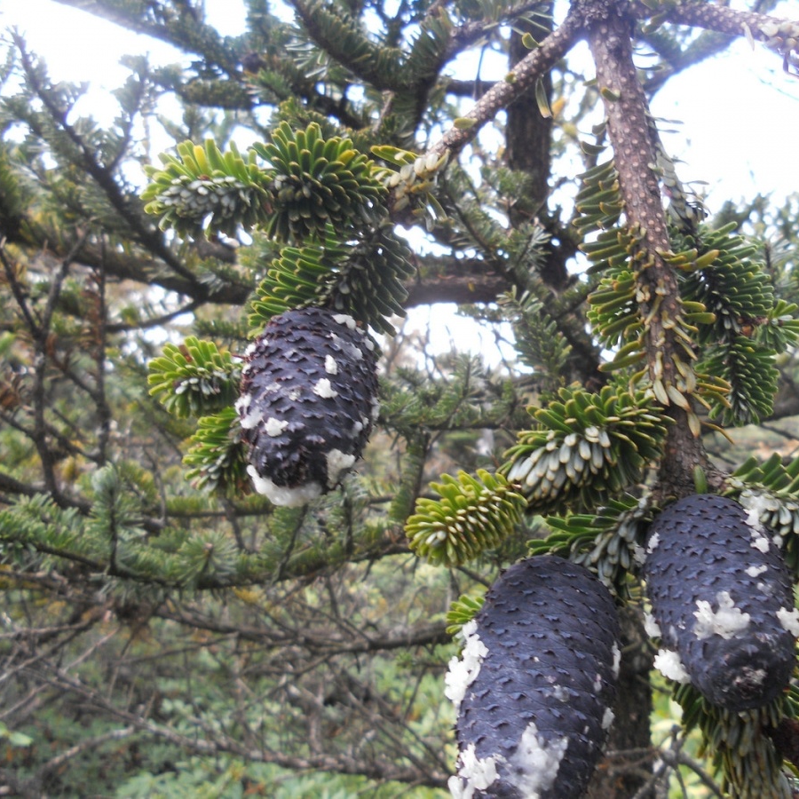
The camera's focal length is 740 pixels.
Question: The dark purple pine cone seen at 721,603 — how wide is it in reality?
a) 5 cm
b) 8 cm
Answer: a) 5 cm

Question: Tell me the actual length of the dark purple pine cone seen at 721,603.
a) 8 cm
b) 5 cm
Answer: a) 8 cm

